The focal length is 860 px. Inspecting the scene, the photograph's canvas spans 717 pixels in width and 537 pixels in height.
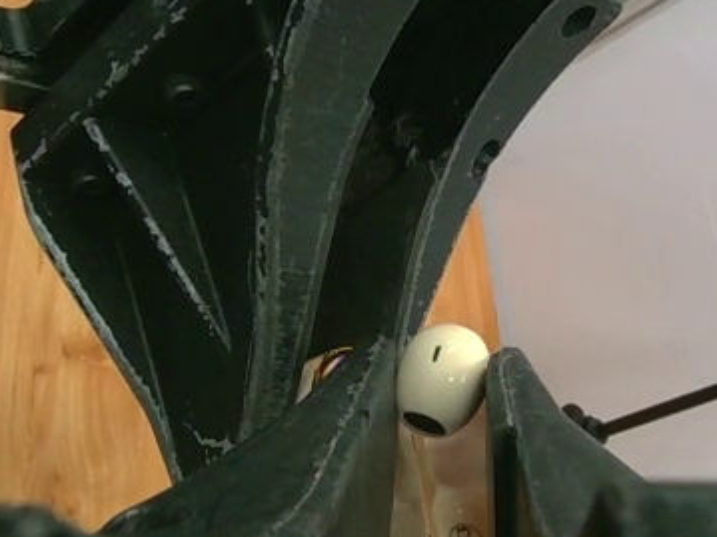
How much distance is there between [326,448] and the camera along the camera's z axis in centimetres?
10.1

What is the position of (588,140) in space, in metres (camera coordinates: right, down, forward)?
(0.229, -0.127, 0.828)

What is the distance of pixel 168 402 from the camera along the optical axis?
16.0 centimetres

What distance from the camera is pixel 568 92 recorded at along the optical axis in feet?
2.82

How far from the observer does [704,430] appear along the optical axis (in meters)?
0.67

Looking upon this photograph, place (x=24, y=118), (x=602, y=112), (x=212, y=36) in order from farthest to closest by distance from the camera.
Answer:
(x=602, y=112) → (x=24, y=118) → (x=212, y=36)

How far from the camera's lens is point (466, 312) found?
0.81 m

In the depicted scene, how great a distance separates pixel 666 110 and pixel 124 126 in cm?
70.7

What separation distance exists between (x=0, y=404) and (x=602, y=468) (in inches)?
17.30

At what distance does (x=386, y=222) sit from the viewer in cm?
16.8

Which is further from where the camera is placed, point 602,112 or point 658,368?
point 602,112

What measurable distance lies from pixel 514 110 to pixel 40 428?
391 millimetres

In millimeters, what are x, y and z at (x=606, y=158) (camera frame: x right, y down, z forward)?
(241, -107, 806)

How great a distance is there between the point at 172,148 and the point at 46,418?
0.37 m

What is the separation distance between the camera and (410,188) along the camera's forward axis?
0.540 feet

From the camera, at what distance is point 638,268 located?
0.75 metres

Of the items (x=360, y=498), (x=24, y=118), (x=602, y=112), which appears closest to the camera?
(x=360, y=498)

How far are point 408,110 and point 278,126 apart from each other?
4.4cm

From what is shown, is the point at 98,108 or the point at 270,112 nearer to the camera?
the point at 270,112

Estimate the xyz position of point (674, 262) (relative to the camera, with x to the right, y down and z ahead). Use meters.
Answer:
(0.278, -0.005, 0.724)

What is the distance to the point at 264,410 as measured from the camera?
14.6 centimetres

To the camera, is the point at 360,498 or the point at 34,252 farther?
the point at 34,252
